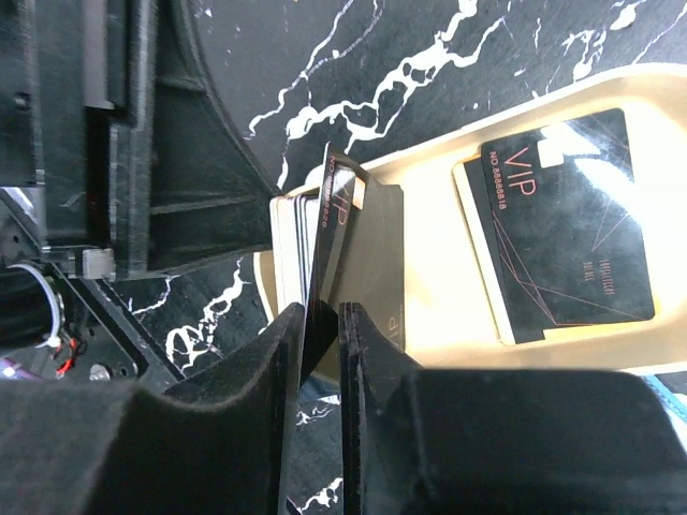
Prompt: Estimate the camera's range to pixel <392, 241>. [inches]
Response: 7.6 in

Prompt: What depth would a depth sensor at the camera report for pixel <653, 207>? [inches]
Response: 6.4 in

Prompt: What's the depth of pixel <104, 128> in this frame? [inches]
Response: 4.5 in

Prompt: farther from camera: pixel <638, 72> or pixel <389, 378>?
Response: pixel <638, 72>

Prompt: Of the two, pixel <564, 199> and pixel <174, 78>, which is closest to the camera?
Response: pixel <174, 78>

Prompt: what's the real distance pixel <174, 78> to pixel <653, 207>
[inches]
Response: 7.0 in

